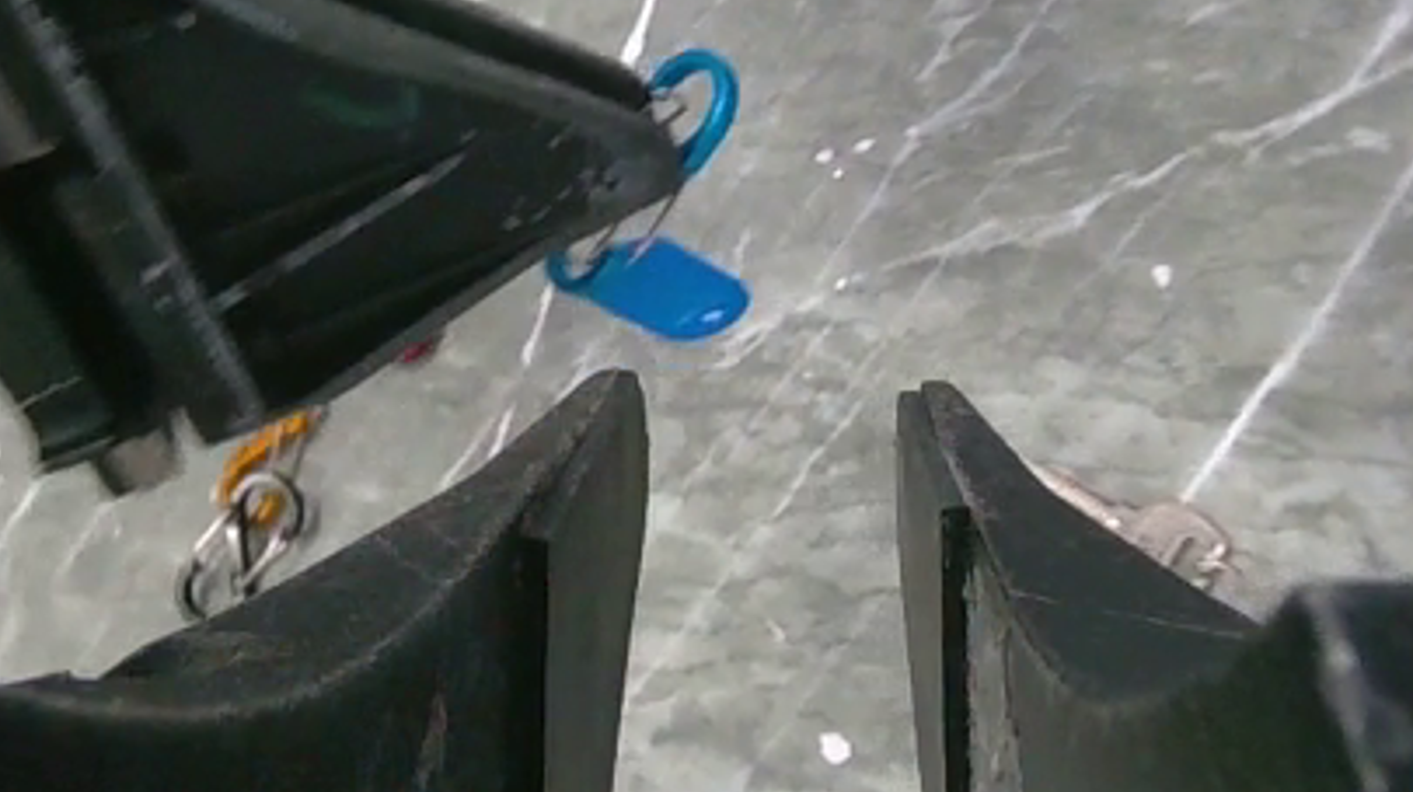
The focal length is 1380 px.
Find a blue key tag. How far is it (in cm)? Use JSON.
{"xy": [668, 287], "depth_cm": 26.7}
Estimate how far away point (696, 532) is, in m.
0.341
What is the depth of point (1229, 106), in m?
0.320
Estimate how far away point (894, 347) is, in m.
0.335
